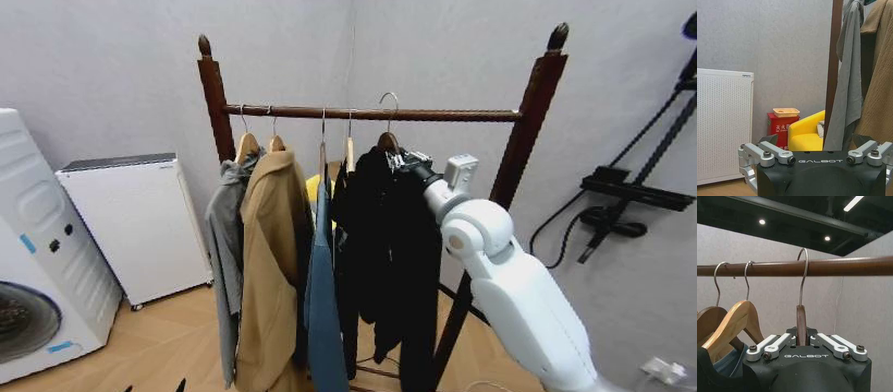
The image puts the shallow cream tray at (786,112) at a depth of 150 cm.
The image puts the red box at (778,129) at a depth of 151 cm.
The distance from the camera to pixel (772,97) comes out to 153 cm.
Pixel (793,112) appears at a camera distance of 152 cm.
Seen from the camera, pixel (778,86) lies at a depth of 152 cm.
Taking depth into account, the red box at (778,129) and the shallow cream tray at (786,112) are 18 cm apart.
